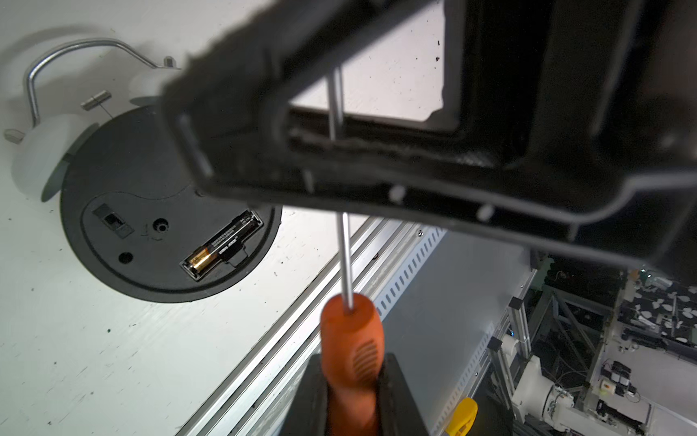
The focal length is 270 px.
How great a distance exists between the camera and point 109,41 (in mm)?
177

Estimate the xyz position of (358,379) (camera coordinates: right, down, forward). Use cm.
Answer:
(0.2, 3.6, 6.7)

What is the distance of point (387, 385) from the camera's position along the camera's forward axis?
0.219 feet

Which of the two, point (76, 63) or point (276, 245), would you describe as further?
point (276, 245)

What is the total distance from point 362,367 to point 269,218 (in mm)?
159

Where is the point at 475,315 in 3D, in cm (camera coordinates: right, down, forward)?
(27.9, 20.0, 59.4)

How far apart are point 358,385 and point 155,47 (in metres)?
0.24

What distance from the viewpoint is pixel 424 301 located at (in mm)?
457

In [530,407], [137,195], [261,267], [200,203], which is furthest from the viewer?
[530,407]

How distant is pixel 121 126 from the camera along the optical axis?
0.486ft

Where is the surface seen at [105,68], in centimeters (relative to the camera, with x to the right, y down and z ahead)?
(-15.6, -9.0, 17.8)

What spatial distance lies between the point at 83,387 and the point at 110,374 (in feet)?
0.05

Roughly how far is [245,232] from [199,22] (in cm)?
14.9

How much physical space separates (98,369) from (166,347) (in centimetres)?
4.1

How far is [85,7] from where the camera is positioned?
6.61 inches

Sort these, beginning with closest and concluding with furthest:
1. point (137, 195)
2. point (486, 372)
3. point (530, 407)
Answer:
1. point (137, 195)
2. point (486, 372)
3. point (530, 407)

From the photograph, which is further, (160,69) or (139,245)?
(160,69)

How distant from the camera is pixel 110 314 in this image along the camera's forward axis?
205mm

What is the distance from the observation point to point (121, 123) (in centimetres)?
14.8

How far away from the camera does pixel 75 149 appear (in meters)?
0.18

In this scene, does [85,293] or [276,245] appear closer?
[85,293]

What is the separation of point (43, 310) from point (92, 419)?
0.09 m

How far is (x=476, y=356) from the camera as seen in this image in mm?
640
